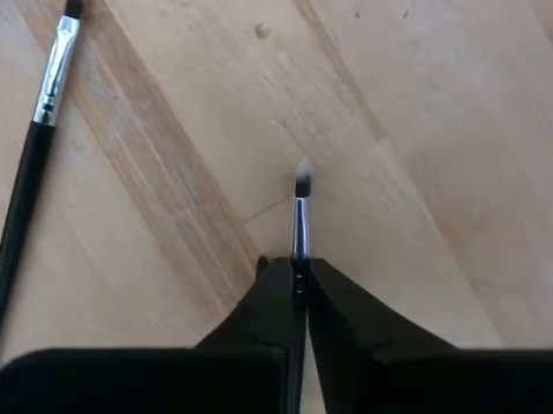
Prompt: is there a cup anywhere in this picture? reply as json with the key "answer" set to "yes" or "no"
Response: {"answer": "no"}

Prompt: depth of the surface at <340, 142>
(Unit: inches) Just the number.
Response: 3.3

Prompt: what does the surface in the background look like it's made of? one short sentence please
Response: it looks like it's made of light-coloured wood.

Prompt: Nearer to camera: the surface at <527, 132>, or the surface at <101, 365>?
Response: surface at <101, 365>

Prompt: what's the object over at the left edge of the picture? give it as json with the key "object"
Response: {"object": "paintbrush"}

